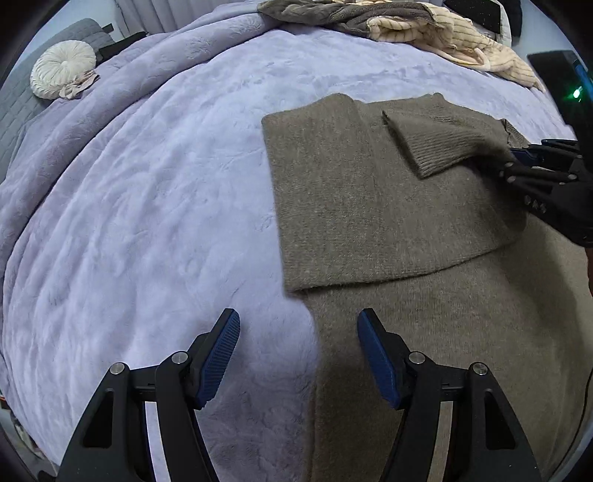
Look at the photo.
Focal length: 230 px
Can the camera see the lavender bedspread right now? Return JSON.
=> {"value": true}
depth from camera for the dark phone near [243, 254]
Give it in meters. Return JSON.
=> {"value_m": null}
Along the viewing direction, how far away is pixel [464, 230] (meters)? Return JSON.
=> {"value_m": 0.132}
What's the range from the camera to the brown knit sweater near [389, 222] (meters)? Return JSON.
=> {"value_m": 0.138}
